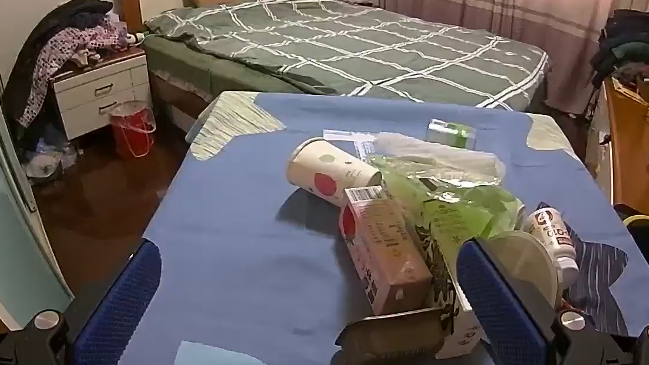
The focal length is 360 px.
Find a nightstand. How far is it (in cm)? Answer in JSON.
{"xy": [101, 92], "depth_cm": 177.6}
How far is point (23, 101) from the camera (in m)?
1.54
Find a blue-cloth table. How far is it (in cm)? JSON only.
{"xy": [248, 239], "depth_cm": 35.3}
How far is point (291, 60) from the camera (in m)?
1.45
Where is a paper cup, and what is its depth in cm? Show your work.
Pixel: (330, 171)
Edge pixels: (320, 197), (344, 151)
Apparent span = √((344 - 320)² + (197 - 151)²) = 52 px
Actual span ≈ 5.6 cm
Depth = focal length × actual span / apparent span = 360 × 5.6 / 52 = 38.8 cm
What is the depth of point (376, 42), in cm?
181.7
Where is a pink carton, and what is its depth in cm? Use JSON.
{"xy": [384, 251], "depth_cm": 27.6}
